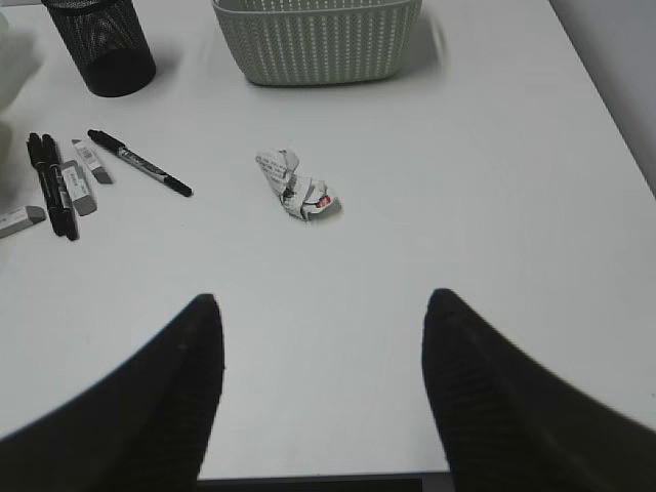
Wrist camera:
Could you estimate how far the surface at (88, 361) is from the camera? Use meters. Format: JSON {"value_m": 0.353}
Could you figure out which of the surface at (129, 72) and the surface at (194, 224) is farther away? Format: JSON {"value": "surface at (129, 72)"}
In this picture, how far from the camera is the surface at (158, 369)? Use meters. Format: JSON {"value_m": 0.085}
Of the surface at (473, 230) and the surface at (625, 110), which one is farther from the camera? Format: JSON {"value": "surface at (625, 110)"}
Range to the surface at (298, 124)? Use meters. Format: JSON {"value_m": 0.491}
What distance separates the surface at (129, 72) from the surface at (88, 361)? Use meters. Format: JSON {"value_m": 0.306}
